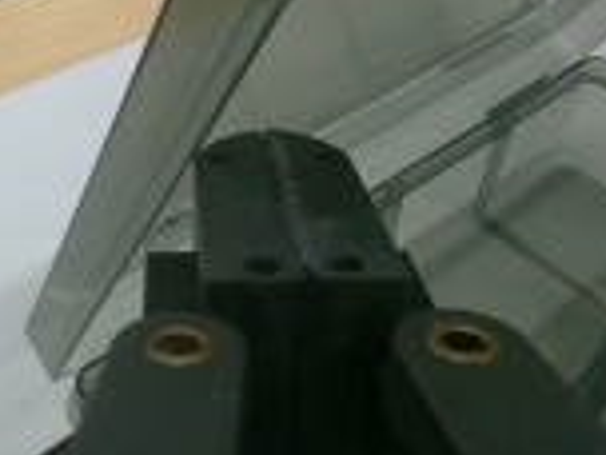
> How far is the spot at (532, 153) from me, looking through this camera?
(A) 0.285 meters
(B) 0.496 meters
A
> What is the true 3D distance from the spot at (37, 225) to the spot at (33, 401)?
(A) 0.064 meters
(B) 0.114 meters
A
> Give me the range from the camera to the spot at (332, 433).
(A) 0.149 meters
(B) 0.268 meters
(C) 0.083 meters
(D) 0.046 meters
C
